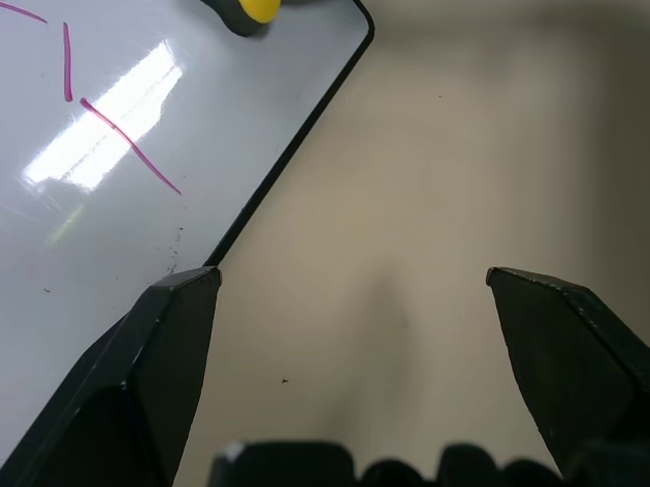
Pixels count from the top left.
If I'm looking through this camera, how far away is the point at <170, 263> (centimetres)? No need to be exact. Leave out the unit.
14
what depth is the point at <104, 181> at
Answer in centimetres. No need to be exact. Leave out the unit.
13
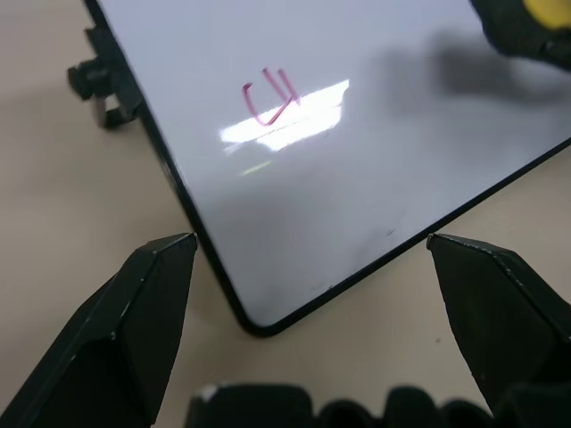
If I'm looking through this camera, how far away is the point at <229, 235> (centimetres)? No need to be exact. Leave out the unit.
14
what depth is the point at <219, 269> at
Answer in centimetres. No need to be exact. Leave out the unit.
14
